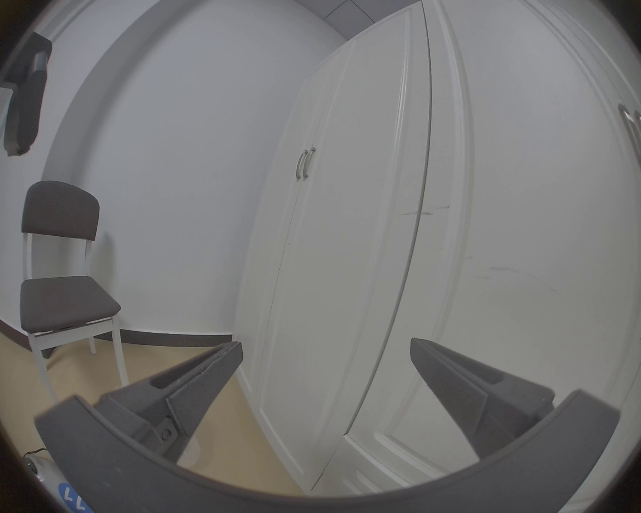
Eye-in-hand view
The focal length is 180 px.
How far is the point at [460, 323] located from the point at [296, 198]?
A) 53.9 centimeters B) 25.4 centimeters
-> A
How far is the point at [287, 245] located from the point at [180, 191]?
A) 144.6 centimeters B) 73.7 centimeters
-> B
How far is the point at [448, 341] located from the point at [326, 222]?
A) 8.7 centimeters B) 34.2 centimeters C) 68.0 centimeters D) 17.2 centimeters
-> B
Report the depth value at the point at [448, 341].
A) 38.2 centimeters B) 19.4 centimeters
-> B
